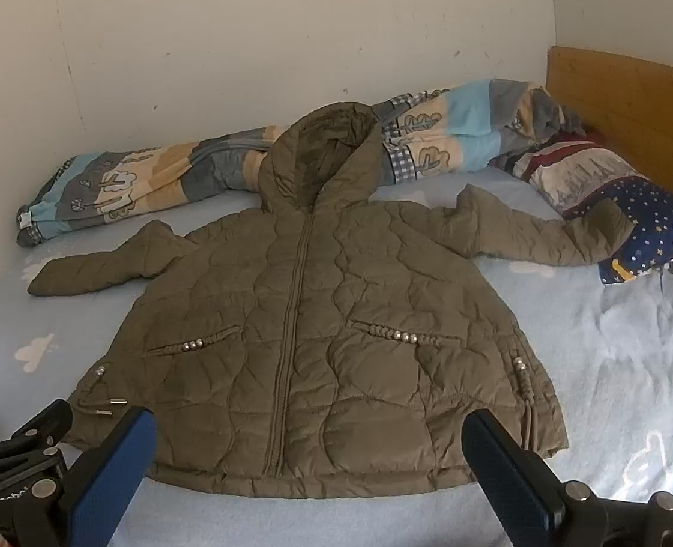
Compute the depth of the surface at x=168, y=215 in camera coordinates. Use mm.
910 millimetres
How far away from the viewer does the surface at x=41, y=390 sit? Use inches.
16.1 inches
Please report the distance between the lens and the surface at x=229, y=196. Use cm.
97.4 centimetres
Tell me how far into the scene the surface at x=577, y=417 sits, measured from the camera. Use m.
0.314 metres
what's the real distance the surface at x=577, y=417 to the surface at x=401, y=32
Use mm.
1320 millimetres
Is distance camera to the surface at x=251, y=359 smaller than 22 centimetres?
nope
